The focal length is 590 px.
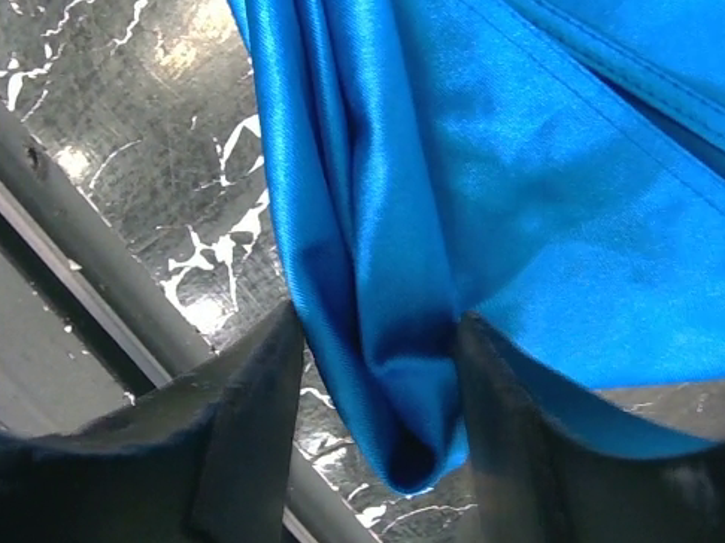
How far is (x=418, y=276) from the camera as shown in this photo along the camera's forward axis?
0.146 meters

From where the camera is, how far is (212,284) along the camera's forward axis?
197 mm

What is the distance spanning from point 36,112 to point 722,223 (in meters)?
0.205

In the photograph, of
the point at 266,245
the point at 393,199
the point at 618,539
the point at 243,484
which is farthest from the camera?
the point at 266,245

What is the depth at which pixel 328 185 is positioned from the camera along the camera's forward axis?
0.142 meters

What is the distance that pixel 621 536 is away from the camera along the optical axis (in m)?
0.055

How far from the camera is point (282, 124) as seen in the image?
13.3 centimetres

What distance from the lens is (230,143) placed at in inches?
6.90

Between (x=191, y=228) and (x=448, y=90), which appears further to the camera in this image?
(x=191, y=228)

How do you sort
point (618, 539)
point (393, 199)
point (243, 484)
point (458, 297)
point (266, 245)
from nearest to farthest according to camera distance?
point (618, 539), point (243, 484), point (393, 199), point (458, 297), point (266, 245)

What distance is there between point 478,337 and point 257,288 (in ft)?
0.311

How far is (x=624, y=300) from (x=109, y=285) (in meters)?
0.174

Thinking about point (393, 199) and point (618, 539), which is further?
point (393, 199)

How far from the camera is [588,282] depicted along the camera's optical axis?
0.159 meters

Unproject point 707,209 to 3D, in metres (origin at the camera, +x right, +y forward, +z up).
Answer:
(0.088, 0.145, 0.016)

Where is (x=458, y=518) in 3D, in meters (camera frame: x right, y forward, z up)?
(0.035, 0.215, -0.090)

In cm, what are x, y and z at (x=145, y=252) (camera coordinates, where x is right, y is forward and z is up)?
(-7.3, 19.8, 0.6)

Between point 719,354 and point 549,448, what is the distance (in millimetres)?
119

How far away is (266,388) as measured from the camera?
10.6cm

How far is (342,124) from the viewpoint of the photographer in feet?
0.454

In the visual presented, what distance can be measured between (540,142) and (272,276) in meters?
0.094

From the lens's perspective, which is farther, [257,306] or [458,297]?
[257,306]
